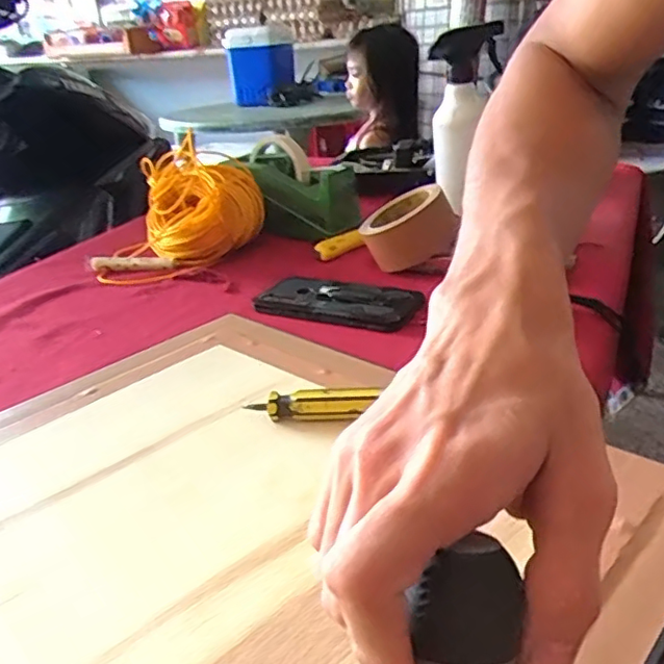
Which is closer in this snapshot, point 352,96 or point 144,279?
point 144,279

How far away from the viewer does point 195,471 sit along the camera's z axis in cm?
35.6

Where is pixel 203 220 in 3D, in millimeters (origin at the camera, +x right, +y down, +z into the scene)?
(-153, -133, 739)

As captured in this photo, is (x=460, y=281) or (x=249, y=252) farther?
(x=249, y=252)

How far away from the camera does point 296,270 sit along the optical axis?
0.741 meters

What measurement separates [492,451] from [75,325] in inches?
22.18

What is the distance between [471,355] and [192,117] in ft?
7.775

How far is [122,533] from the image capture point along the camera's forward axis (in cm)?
31.3

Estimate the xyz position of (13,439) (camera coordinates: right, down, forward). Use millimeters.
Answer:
(-209, 71, 406)

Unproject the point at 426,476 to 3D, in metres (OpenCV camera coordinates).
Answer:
(0.025, 0.038, 0.163)

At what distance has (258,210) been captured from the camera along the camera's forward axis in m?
0.801

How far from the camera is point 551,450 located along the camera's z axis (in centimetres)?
17.8

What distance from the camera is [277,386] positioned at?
0.441m

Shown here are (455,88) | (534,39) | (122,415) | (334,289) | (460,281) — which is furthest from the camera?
(455,88)

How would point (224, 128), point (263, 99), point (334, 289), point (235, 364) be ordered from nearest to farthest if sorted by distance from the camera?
1. point (235, 364)
2. point (334, 289)
3. point (224, 128)
4. point (263, 99)

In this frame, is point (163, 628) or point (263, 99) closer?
point (163, 628)

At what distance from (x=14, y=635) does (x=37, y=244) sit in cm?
113.8

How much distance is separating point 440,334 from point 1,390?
1.458ft

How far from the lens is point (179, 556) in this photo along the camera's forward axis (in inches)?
11.57

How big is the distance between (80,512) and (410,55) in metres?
1.428

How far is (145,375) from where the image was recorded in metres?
0.477

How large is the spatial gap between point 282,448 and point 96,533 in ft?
0.361

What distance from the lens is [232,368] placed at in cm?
47.2
